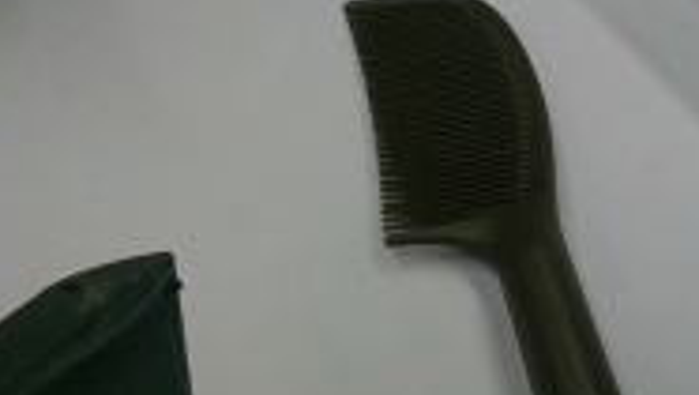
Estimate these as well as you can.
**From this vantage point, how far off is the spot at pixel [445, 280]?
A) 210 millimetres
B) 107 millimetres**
A) 210 millimetres

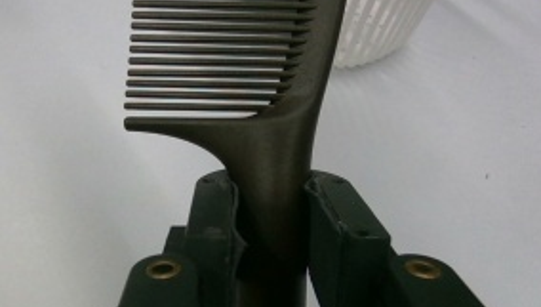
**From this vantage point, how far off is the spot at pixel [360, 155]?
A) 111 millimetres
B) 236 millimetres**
B) 236 millimetres

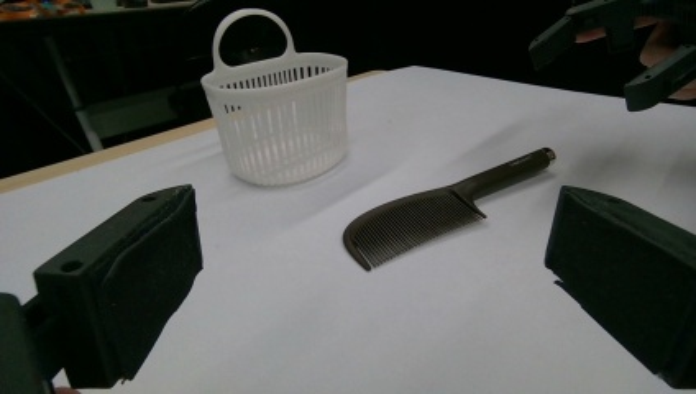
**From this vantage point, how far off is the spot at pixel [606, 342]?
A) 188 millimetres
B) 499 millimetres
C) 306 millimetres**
A) 188 millimetres

